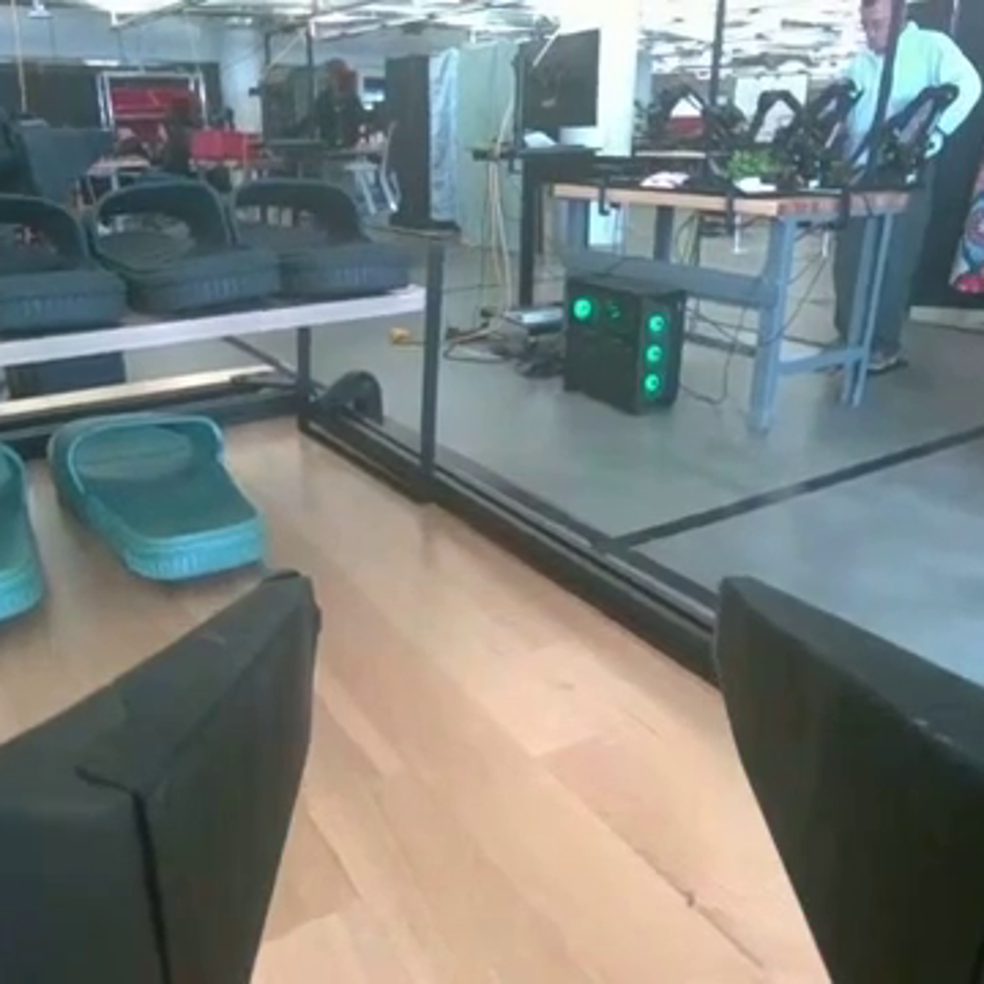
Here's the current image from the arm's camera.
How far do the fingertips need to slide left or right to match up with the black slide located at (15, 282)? Left: 23.4 centimetres.
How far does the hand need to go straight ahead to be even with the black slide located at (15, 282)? 38.1 centimetres.
